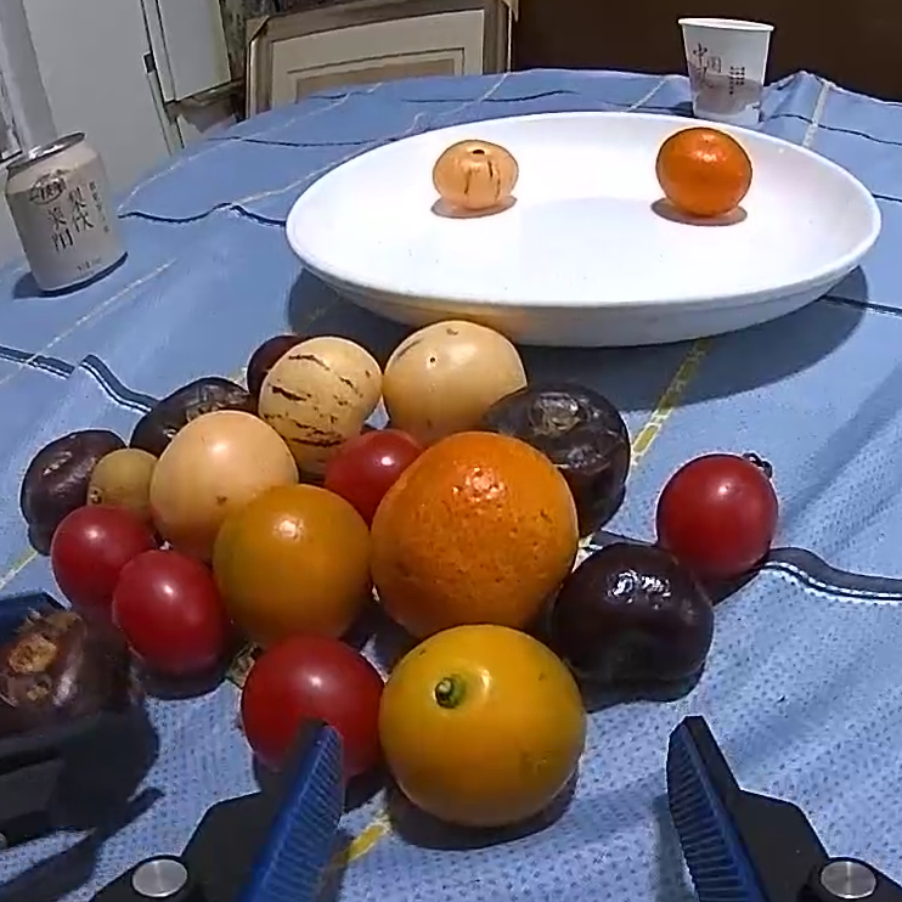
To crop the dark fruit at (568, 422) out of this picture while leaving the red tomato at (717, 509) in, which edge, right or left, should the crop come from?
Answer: left
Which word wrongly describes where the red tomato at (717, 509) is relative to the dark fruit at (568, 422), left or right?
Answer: left
